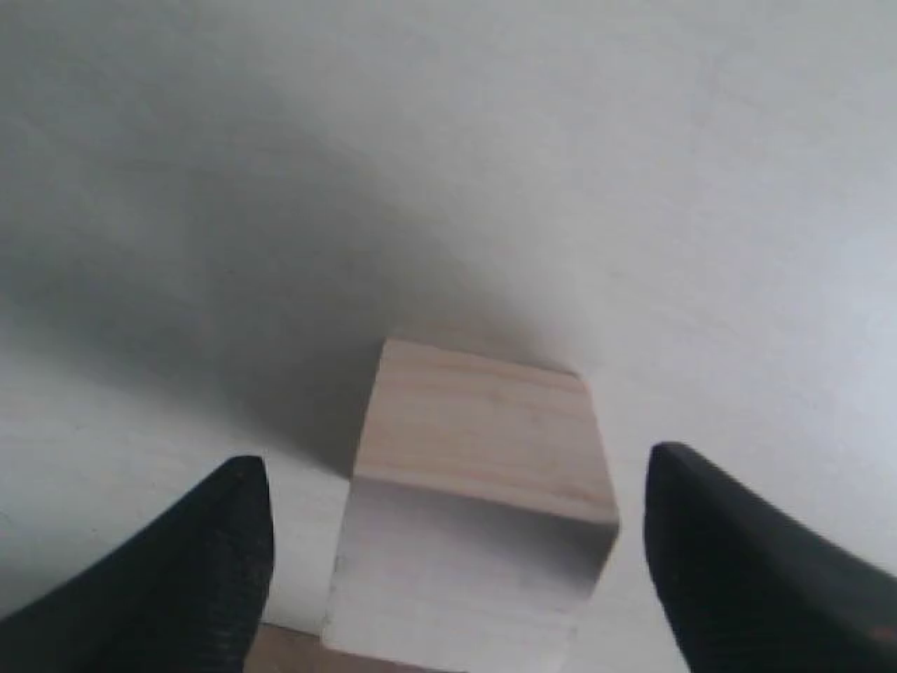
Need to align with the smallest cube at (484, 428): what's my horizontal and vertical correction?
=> Right: 0.5 cm, then up: 1.4 cm
